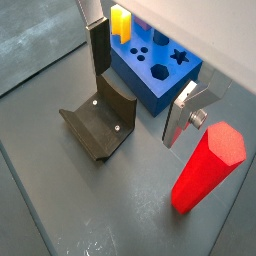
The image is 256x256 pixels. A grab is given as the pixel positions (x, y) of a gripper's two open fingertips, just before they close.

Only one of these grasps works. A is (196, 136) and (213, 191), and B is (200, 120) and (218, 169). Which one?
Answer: A

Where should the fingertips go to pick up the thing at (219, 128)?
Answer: [[191, 135], [236, 186]]

